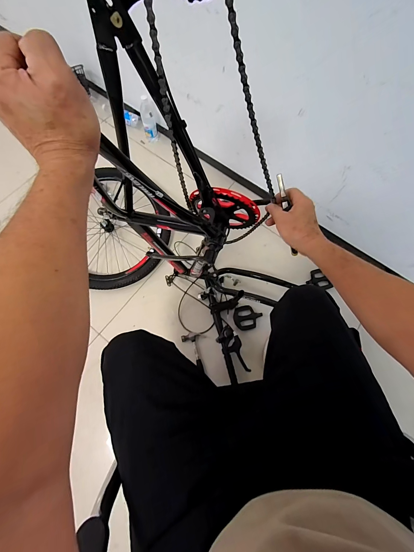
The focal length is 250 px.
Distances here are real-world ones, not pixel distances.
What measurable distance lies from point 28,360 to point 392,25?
2.720 ft

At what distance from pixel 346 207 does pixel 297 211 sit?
687 millimetres

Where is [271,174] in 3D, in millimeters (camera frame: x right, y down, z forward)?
(260, -419, 988)

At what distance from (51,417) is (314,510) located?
11.56 inches

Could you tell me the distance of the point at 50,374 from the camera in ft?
0.507

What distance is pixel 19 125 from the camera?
20.0cm

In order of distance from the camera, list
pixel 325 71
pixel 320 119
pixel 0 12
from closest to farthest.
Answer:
pixel 325 71 < pixel 320 119 < pixel 0 12

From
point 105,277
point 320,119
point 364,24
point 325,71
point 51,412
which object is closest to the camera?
point 51,412

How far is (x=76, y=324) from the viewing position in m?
0.182

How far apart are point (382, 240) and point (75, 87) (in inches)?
46.15

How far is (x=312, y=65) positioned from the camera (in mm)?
643

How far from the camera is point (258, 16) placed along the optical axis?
1.962 ft

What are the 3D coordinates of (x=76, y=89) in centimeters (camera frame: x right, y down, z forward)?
(-10.8, -15.5, 19.0)

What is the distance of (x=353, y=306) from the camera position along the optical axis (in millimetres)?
385

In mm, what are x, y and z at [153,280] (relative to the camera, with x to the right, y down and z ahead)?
(-226, 9, 1052)

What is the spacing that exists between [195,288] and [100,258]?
41.4cm

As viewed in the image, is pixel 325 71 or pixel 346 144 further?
pixel 346 144

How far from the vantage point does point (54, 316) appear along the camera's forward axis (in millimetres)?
166

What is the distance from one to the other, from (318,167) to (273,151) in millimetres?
173

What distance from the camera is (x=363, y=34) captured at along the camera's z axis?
0.532 metres

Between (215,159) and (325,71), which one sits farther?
(215,159)

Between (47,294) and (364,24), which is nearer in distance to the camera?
(47,294)

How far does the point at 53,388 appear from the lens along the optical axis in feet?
0.508
